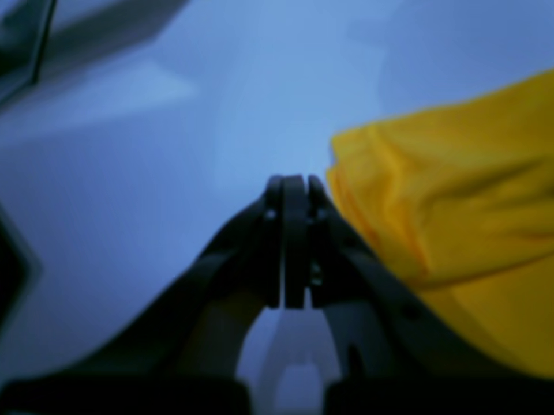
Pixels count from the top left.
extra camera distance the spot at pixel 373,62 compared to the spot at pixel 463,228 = 6.5 centimeters
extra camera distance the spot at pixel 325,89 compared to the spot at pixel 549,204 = 8.6 centimeters
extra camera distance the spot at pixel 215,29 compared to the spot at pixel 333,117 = 8.9 centimeters
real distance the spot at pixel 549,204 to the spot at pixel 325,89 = 14.8 centimeters
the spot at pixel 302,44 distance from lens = 24.2 centimeters
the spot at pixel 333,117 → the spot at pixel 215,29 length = 17.0 centimeters
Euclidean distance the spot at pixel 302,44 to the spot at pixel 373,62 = 6.5 centimeters
